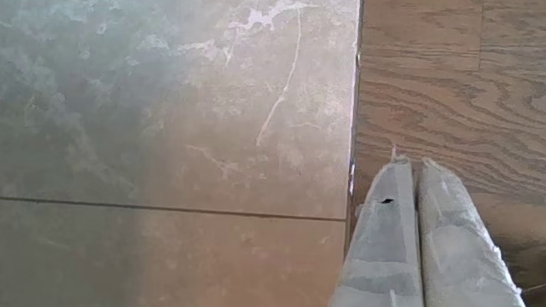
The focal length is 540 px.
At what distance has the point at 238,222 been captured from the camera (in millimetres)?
603

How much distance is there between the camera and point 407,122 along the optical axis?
22.67 inches

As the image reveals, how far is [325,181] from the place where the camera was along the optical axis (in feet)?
1.931

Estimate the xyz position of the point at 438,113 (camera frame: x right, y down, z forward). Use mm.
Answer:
(182, -43, 569)

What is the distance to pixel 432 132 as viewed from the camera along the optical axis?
57.0 centimetres

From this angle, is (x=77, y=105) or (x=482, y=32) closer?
(x=482, y=32)

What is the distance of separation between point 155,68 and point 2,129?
7.48 inches

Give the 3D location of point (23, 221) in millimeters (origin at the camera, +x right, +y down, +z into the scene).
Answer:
(-277, 80, 655)

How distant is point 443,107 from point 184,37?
0.295 metres

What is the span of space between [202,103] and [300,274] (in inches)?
8.61

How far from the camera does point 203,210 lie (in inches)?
24.08

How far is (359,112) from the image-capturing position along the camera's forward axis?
587 millimetres

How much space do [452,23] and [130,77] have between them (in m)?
0.358

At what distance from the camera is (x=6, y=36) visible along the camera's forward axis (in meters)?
0.667

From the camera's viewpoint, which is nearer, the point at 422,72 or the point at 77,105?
the point at 422,72

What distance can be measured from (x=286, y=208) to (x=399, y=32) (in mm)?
229

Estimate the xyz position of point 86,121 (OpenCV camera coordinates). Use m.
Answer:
(-0.202, -0.033, 0.643)

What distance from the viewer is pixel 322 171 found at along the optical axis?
0.590m

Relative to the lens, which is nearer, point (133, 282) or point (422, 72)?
point (422, 72)

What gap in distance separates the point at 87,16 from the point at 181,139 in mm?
173

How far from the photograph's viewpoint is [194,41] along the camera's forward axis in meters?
0.624
